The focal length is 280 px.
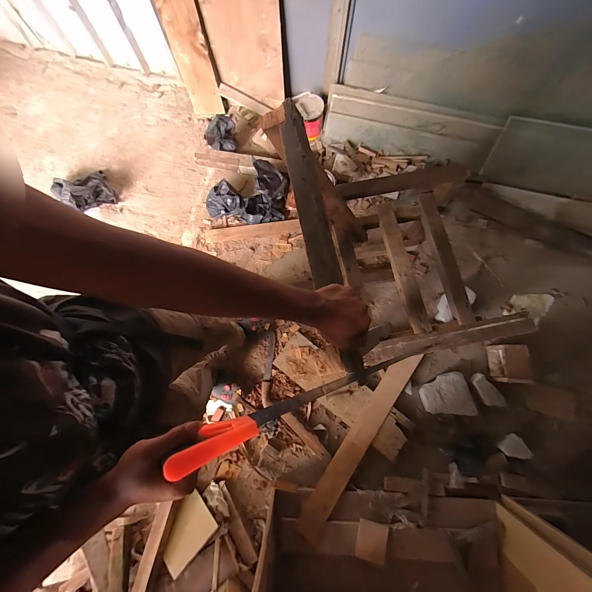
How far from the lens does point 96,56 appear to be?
1715mm

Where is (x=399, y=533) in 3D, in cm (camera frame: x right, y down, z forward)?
(41.7, 95.5, 111.2)

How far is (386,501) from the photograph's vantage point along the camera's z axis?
112.0cm

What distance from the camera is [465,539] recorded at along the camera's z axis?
3.465ft

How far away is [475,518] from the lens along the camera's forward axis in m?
1.094

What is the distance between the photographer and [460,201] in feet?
4.775

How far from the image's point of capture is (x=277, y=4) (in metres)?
1.157

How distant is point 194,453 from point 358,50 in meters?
1.698

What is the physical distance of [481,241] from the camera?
1435 millimetres

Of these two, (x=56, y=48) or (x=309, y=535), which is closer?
(x=309, y=535)

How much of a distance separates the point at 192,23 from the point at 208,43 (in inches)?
4.01

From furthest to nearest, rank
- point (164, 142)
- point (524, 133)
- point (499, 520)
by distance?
point (164, 142) → point (524, 133) → point (499, 520)

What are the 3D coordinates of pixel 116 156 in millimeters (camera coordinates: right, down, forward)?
(-1054, -821, 1624)

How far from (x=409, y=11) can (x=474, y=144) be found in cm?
64.6

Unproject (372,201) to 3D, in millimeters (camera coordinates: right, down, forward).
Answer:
(407, -502, 1471)

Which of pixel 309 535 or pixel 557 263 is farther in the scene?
pixel 557 263

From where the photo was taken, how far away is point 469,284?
1.371m

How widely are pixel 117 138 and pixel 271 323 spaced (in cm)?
145.6

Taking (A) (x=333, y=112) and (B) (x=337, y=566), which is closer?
(B) (x=337, y=566)

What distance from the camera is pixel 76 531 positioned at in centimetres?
29.2

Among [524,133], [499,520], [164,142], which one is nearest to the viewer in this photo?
[499,520]

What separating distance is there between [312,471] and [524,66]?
1.914 metres

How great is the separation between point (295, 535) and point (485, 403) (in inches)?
38.47
